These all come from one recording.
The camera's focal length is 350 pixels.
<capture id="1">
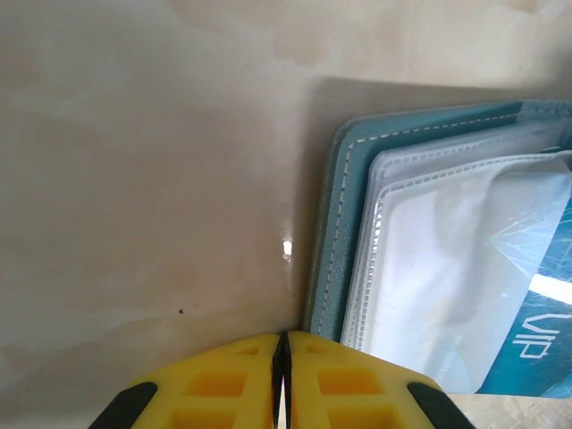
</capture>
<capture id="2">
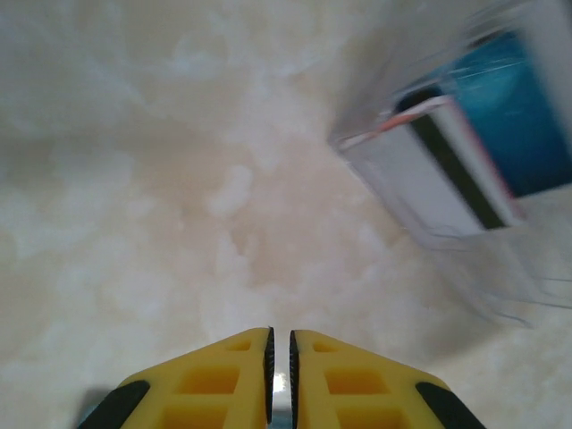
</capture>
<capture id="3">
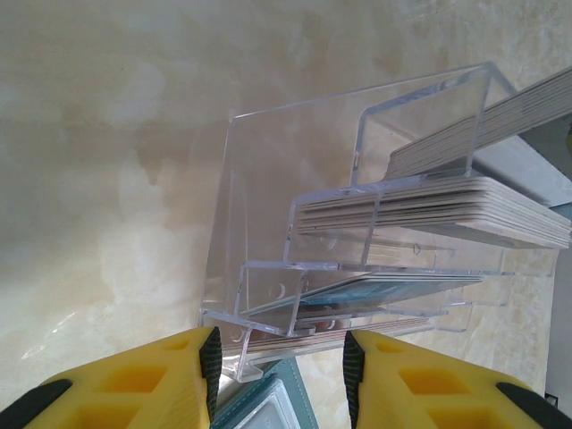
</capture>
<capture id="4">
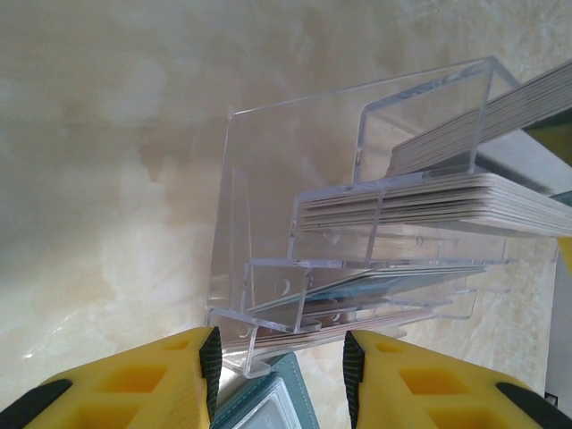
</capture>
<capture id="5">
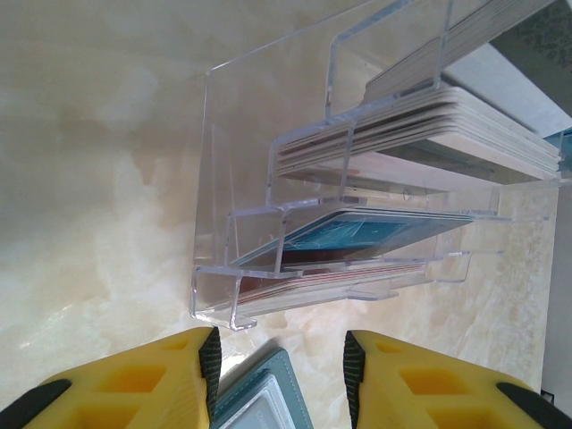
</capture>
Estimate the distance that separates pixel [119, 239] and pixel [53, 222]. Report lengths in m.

0.02

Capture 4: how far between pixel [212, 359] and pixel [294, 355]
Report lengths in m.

0.10

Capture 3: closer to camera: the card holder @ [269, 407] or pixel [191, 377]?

pixel [191, 377]

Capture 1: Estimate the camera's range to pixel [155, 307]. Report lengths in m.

0.07

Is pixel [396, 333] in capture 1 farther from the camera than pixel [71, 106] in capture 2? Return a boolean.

False

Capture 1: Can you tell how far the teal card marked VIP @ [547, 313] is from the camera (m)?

0.10

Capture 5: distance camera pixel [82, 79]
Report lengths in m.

0.11

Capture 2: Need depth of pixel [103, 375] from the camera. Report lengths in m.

0.14

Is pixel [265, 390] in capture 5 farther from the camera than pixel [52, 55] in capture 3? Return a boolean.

True

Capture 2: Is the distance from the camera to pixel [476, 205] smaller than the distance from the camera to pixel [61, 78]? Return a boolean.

False

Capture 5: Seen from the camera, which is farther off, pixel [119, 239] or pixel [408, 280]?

pixel [408, 280]

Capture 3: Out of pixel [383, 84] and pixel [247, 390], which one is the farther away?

pixel [383, 84]

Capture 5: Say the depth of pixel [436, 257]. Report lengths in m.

0.28

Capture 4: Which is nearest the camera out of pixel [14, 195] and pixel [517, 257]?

pixel [14, 195]

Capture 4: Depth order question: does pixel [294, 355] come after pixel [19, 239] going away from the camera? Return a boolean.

True

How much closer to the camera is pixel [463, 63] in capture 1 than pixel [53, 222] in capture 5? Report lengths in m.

0.04

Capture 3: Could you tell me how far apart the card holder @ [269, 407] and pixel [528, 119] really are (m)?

0.15

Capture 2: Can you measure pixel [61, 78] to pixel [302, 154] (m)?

0.11

